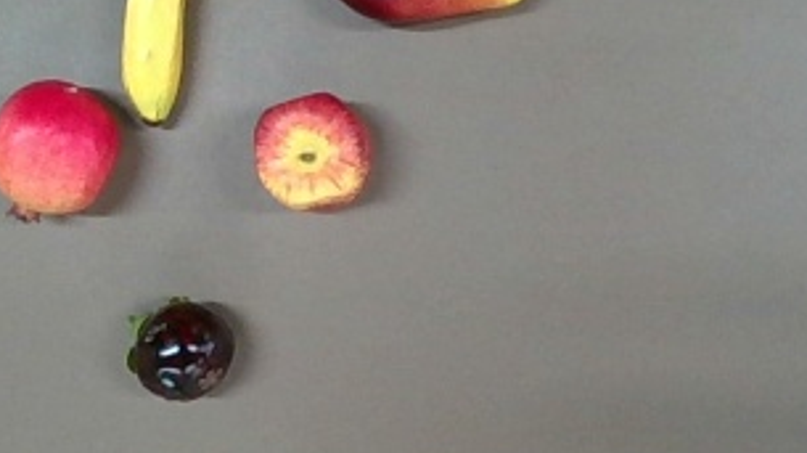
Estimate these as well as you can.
> If the goal is to get the dark berry nearer the photo's vertical midline, should I tap its right or left side?
left
> I want a half-size crop that includes the dark berry. Which half do I discard, left or right?
right
> Which is safer from a crop that removes the top part of the photo, the dark berry or the pinkish-red round fruit at [51, 152]?
the dark berry
